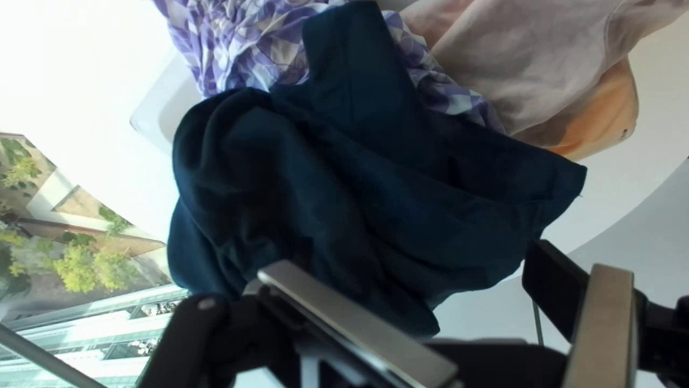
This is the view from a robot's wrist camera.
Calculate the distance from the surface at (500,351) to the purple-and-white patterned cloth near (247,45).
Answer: 210 millimetres
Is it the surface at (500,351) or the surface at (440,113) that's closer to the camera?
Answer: the surface at (500,351)
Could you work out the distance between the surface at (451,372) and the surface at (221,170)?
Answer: 152 millimetres
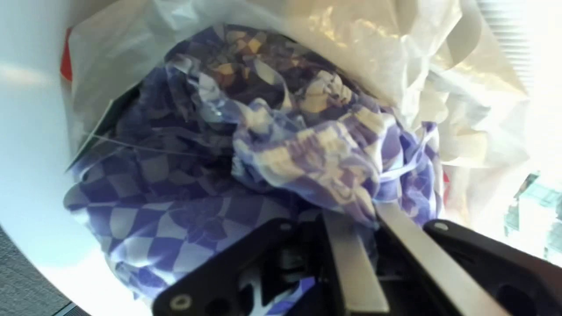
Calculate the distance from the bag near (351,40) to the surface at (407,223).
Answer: 84 millimetres
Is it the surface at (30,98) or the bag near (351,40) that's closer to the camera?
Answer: the bag near (351,40)
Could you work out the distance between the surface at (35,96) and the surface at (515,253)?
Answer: 253 millimetres
